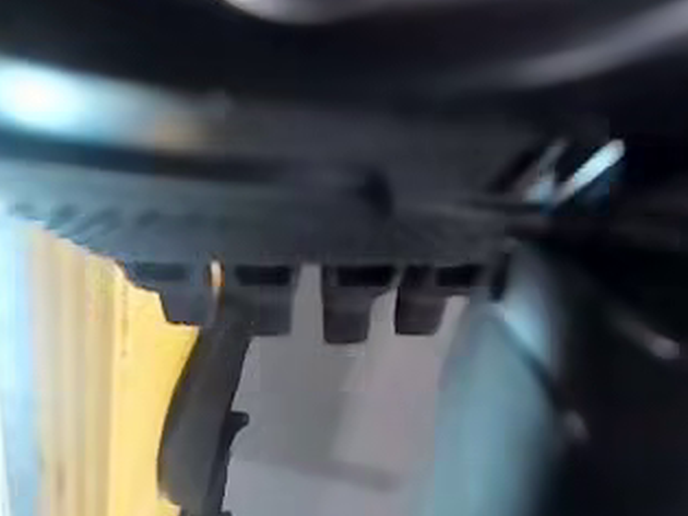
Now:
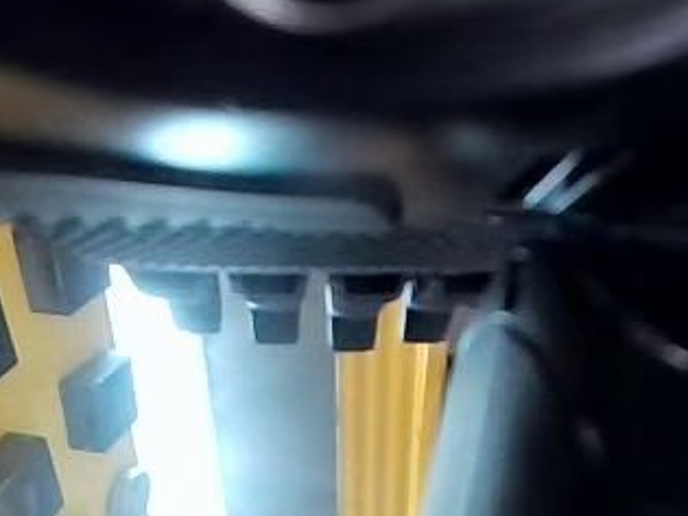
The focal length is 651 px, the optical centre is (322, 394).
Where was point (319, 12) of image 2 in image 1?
moved
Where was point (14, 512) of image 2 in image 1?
out of view
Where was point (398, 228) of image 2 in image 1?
on the gripper
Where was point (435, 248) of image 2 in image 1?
on the gripper
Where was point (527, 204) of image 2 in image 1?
on the gripper
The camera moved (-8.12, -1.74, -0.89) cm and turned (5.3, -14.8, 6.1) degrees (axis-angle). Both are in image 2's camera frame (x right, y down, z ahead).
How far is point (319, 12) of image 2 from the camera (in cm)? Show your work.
Same point in image 1: it moved, so can't triangulate
Estimated depth: about 4.7 cm
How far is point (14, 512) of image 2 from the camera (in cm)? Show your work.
Same point in image 1: out of view, so can't triangulate
Estimated depth: about 80.7 cm
